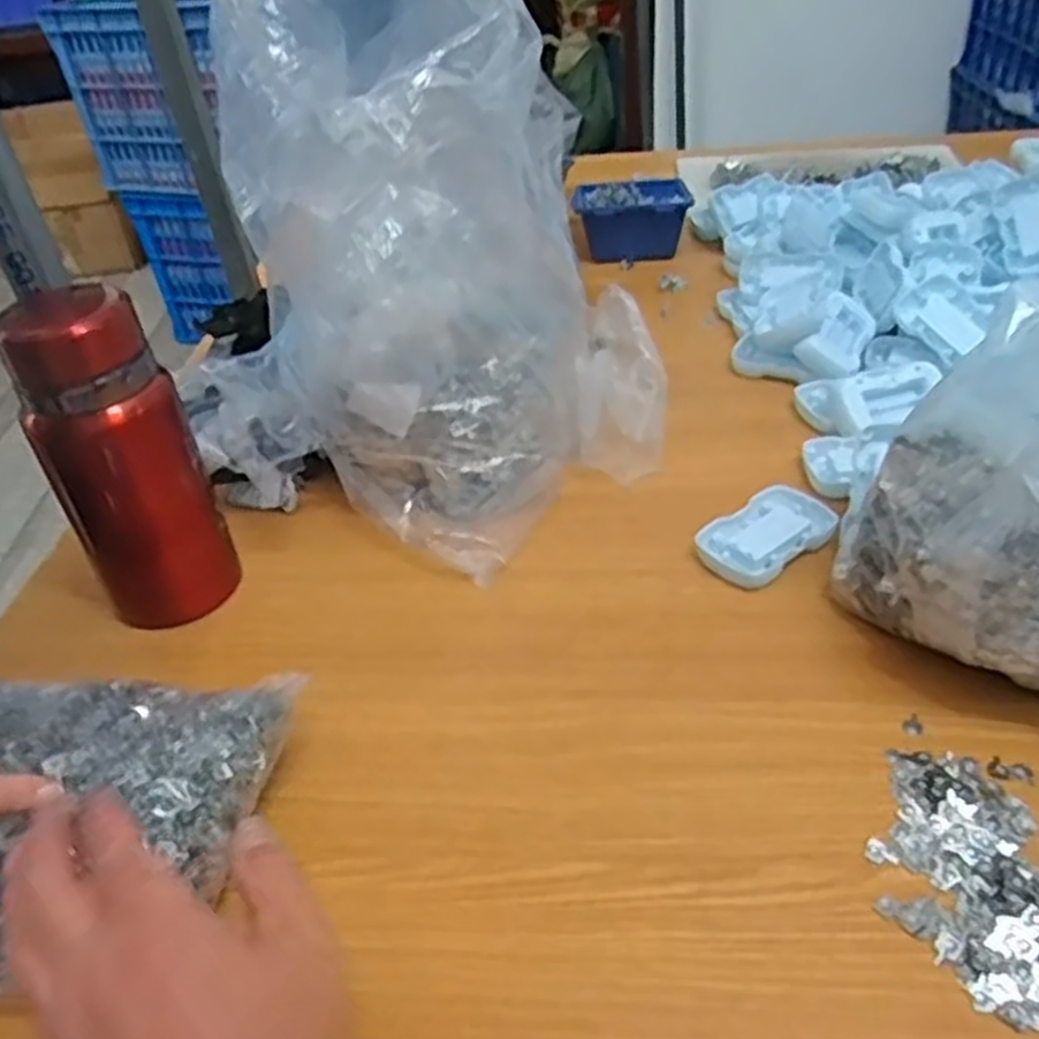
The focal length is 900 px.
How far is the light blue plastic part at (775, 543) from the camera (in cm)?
57.9
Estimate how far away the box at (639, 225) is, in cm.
96.2
